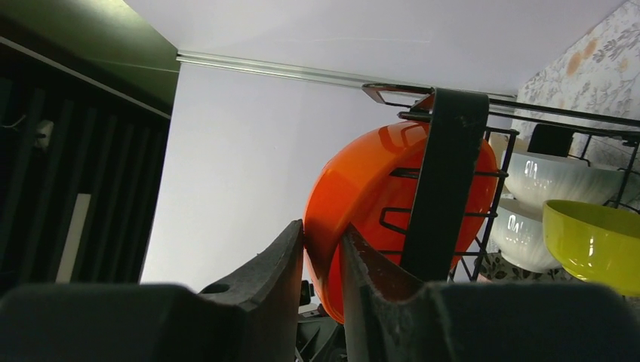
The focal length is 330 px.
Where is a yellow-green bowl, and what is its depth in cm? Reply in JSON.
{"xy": [592, 231], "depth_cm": 23.8}
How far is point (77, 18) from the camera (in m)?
1.085
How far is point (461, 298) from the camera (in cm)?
3.2
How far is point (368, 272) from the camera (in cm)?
8.3
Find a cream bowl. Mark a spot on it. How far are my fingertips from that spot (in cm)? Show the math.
Where the fingertips would meet: at (321, 225), depth ≈ 14.9 cm
Cream bowl: at (516, 230), depth ≈ 36.2 cm
Ahead = object depth - fingertip depth = 36.2 - 14.9 = 21.3 cm
Right of the fingertips ≈ 21.7 cm
Down from the fingertips ≈ 3.3 cm
Total distance = sqrt(ahead^2 + right^2 + down^2) = sqrt(21.3^2 + 21.7^2 + 3.3^2) = 30.6 cm
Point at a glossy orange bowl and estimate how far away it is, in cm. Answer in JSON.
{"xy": [356, 188], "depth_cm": 12.9}
